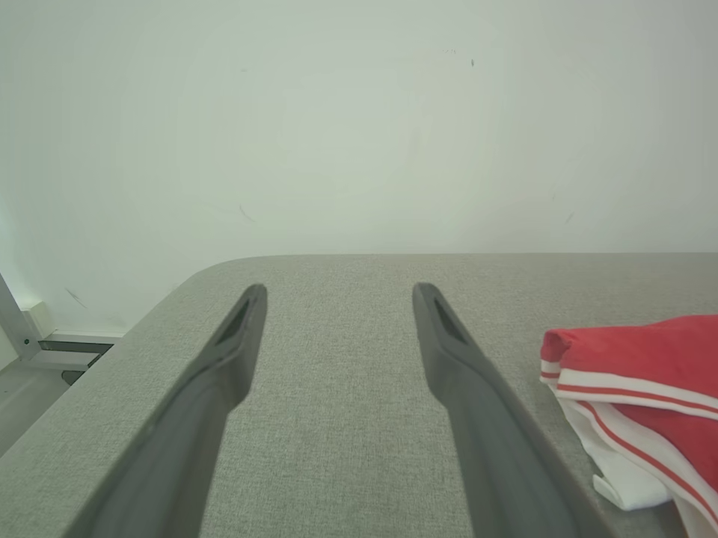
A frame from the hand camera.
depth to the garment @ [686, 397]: 21.4 centimeters
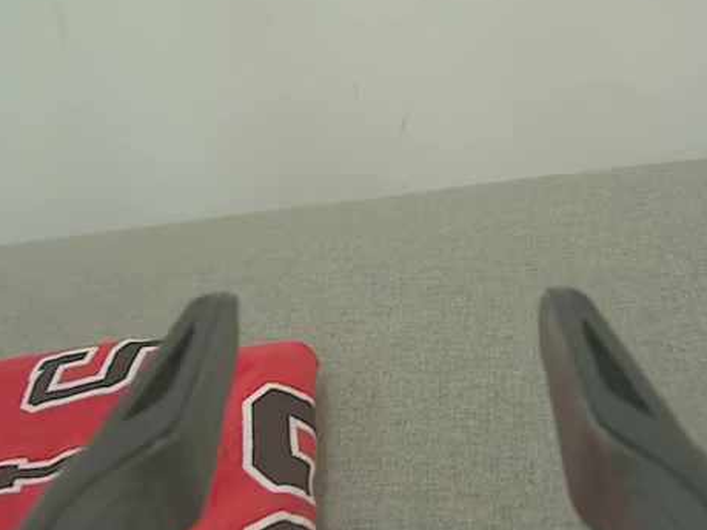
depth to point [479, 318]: 32.1 centimeters
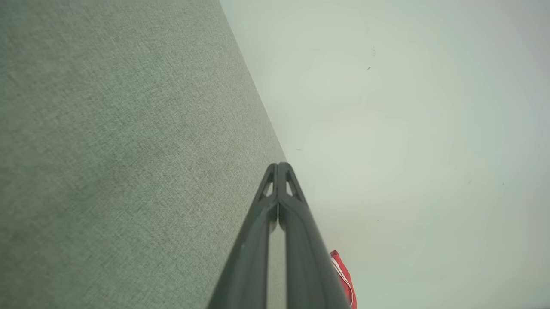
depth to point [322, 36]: 41.8 centimeters
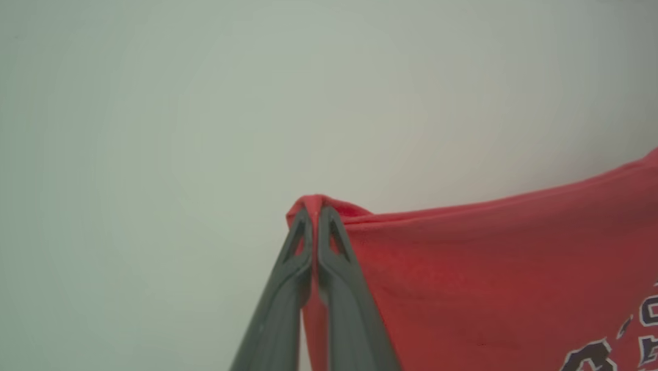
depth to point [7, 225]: 25.5 centimeters
